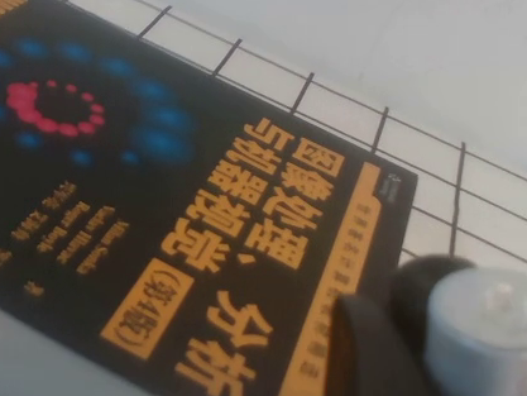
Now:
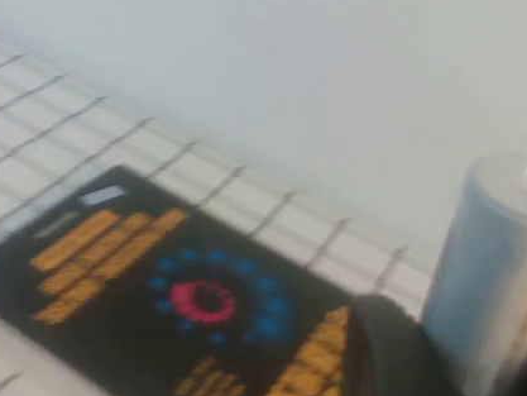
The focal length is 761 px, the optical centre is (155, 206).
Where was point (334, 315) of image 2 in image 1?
[254, 130]
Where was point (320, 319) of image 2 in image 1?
[235, 134]
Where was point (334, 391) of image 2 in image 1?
[267, 227]
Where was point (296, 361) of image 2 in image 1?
[205, 188]
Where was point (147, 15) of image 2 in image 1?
out of view
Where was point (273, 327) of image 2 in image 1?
[168, 143]
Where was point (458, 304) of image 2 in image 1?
moved
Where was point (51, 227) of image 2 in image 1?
out of view
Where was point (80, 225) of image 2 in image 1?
out of view
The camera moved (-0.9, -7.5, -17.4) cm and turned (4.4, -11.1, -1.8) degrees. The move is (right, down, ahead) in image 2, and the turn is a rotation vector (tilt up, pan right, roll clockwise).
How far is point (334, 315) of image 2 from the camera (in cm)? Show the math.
Match in image 1: (254, 130)
Lens distortion: small
Corrected for the turn = (254, 130) rotated by (-4.4, 11.1, 1.8) degrees = (411, 192)
Disparity in y = 192 - 315 = -123 px
Pixels from centre = 192 - 206 = -14 px
Depth = (focal length * move down - pixels from centre * move ahead) / disparity = (761 * (-7.5) - (-14) * (-17.4)) / (-123) = (-5707.5 - 243.6) / (-123) = -5951.1 / (-123) = 48.4 cm
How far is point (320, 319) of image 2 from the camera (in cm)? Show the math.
Match in image 1: (235, 134)
Lens distortion: small
Corrected for the turn = (235, 134) rotated by (-4.4, 11.1, 1.8) degrees = (390, 196)
Disparity in y = 196 - 319 = -123 px
Pixels from centre = 196 - 206 = -10 px
Depth = (focal length * move down - pixels from centre * move ahead) / disparity = (761 * (-7.5) - (-10) * (-17.4)) / (-123) = (-5707.5 - 174) / (-123) = -5881.5 / (-123) = 47.8 cm
